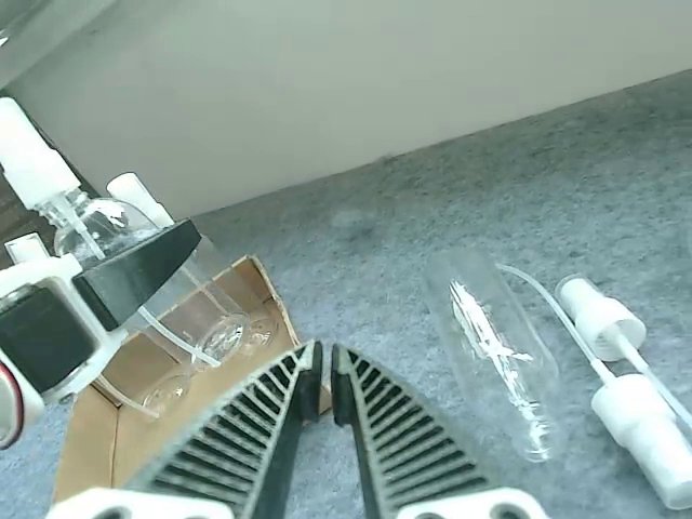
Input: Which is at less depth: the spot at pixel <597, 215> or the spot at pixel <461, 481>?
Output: the spot at pixel <461, 481>
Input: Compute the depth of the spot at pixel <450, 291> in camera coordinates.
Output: Depth: 29 centimetres.
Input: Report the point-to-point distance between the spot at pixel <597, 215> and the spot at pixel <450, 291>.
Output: roughly 9 centimetres
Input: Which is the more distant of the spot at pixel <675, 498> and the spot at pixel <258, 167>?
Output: I think the spot at pixel <258, 167>.
